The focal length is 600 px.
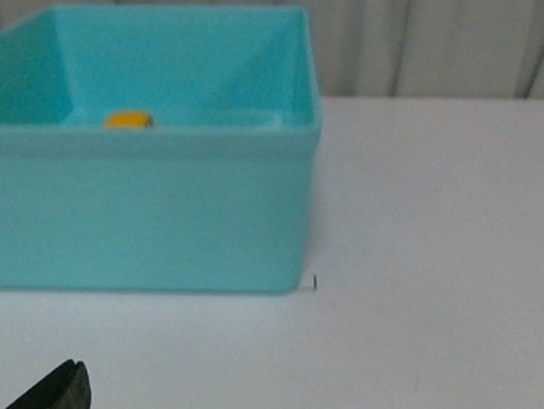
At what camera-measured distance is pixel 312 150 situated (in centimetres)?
30.4

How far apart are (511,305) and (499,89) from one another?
0.362m

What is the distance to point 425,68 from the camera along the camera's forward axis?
64.7 cm

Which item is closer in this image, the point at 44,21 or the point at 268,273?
the point at 268,273

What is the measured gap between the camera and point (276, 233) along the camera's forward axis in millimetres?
333

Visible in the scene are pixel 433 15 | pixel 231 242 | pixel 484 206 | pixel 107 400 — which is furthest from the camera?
pixel 433 15

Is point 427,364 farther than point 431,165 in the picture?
No

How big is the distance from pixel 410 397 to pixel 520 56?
46.6cm

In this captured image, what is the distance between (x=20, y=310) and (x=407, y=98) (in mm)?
474

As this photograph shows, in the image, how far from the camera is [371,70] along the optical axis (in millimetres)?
648

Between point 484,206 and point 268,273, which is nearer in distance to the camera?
point 268,273

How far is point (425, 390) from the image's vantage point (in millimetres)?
304

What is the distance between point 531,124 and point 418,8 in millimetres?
167

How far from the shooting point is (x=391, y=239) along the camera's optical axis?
17.18 inches

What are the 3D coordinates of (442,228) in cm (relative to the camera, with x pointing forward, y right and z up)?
(45.6, 12.9, -1.9)

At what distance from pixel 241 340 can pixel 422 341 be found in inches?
4.04

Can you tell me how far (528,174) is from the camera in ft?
1.777

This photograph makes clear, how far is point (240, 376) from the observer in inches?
12.22

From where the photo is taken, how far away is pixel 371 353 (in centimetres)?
32.8

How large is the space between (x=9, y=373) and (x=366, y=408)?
0.187 meters

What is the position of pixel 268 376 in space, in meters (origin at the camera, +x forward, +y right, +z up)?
(0.311, -0.002, -0.090)

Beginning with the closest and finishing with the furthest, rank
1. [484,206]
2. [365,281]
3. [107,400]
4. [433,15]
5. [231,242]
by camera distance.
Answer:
[107,400] < [231,242] < [365,281] < [484,206] < [433,15]

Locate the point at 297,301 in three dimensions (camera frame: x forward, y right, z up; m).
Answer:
(0.365, 0.016, -0.059)
